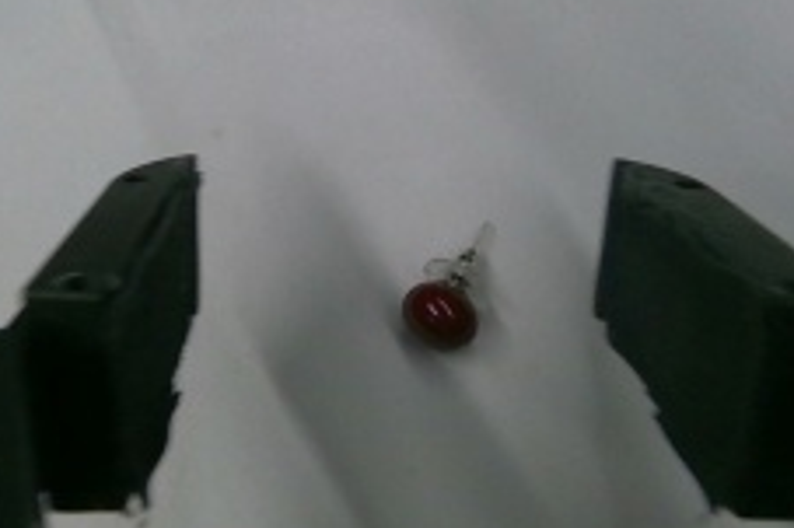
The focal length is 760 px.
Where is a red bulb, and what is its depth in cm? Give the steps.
Position in the image: (442, 319)
Opposite edges: (414, 288), (466, 340)
Size in the image = √((466 − 414)² + (340 − 288)²) = 74 px
Physical size ≈ 1.1 cm
Distance from the camera = focal length × physical size ÷ size in the image = 760 × 1.1 ÷ 74 = 11.3 cm
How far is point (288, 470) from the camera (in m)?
0.114
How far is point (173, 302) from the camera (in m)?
0.083
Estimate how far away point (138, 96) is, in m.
0.142
